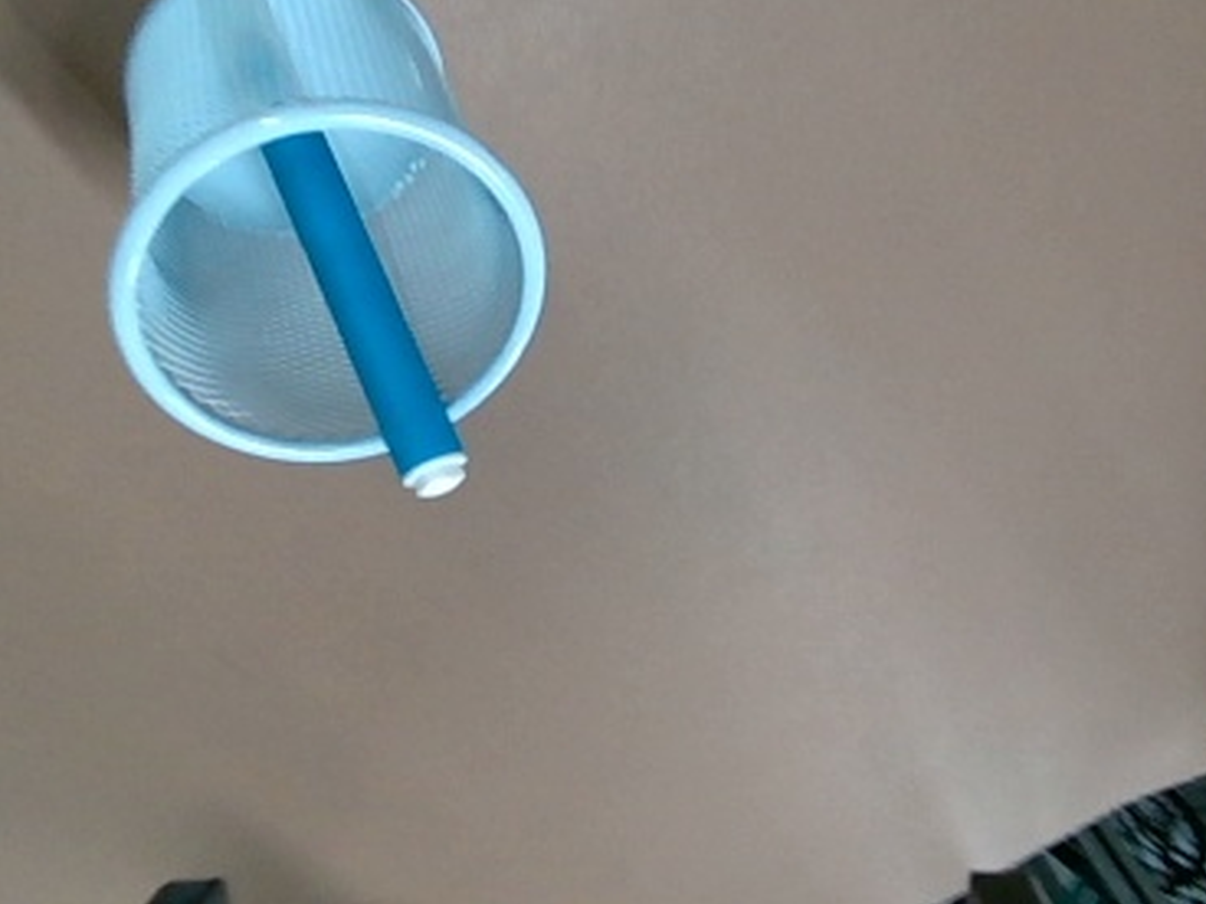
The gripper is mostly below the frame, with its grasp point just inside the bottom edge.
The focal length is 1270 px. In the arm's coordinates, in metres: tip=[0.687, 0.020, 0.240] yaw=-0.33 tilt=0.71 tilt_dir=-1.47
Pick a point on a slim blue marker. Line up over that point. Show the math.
Slim blue marker: pixel (358, 309)
Spot straight below the gripper: (359, 207)
Offset right in the picture: about -0.006 m
Offset up in the picture: about -0.014 m
Picture right, in the arm's axes = (cos(yaw), sin(yaw)) = (cos(-0.33), sin(-0.33)) = (0.946, -0.324)
Picture up, in the arm's axes = (-sin(yaw), cos(yaw)) = (0.324, 0.946)
Move = offset right * picture right + offset up * picture up = -0.006 * (0.946, -0.324) + (-0.014) * (0.324, 0.946) = (-0.010, -0.011) m
Target = tip + move = (0.687, 0.020) + (-0.010, -0.011) = (0.677, 0.009) m
Distance to move = sqrt((-0.010)^2 + (-0.011)^2) = 0.015 m
Lined up already (within 0.02 m)? 0.015 < 0.02, so yes
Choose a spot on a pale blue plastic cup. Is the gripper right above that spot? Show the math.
Pale blue plastic cup: pixel (191, 109)
Spot straight below the gripper: (359, 207)
Offset right in the picture: about -0.029 m
Offset up in the picture: about 0.031 m
Picture right, in the arm's axes = (cos(yaw), sin(yaw)) = (cos(-0.33), sin(-0.33)) = (0.946, -0.324)
Picture up, in the arm's axes = (-sin(yaw), cos(yaw)) = (0.324, 0.946)
Move = offset right * picture right + offset up * picture up = -0.029 * (0.946, -0.324) + 0.031 * (0.324, 0.946) = (-0.017, 0.039) m
Target = tip + move = (0.687, 0.020) + (-0.017, 0.039) = (0.670, 0.059) m
Distance to move = sqrt((-0.017)^2 + 0.039^2) = 0.043 m
Lined up (within 0.02 m)? 0.043 >= 0.02, so no
